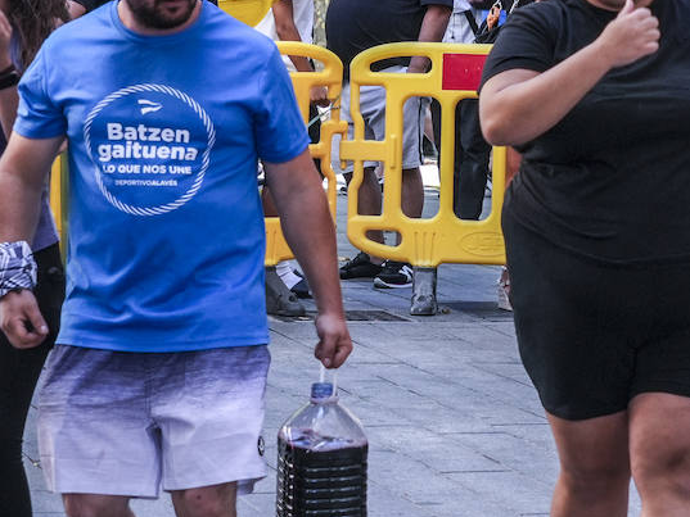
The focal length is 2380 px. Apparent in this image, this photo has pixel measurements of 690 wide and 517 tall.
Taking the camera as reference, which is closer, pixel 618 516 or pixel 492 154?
pixel 618 516

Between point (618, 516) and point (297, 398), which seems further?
point (297, 398)

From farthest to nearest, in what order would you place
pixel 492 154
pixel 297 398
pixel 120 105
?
pixel 492 154 > pixel 297 398 > pixel 120 105

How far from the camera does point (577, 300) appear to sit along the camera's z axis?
5056 millimetres

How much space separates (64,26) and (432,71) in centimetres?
665

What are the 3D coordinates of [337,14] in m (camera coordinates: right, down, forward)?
(-0.04, -1.29, 12.60)

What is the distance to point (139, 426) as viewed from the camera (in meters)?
4.80

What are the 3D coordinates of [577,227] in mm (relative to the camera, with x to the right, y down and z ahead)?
(486, -65, 5048)

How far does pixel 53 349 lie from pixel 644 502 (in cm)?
127

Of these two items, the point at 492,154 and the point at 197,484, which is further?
the point at 492,154

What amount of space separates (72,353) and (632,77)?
4.24 feet

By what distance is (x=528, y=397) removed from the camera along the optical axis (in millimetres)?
9178

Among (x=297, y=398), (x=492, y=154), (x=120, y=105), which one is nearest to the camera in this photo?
(x=120, y=105)

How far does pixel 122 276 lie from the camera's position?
4738 millimetres

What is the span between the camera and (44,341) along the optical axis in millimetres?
5077

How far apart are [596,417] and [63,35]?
139 cm

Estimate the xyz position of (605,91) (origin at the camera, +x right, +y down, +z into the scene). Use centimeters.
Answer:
(54, -35, 498)

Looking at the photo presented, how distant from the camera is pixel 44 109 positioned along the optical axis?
15.8ft

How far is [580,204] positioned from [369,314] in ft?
21.2

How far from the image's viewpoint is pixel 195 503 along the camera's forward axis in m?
4.75

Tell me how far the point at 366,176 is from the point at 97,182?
25.8 ft

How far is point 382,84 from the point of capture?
11.5 m

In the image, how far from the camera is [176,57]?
4.73 m
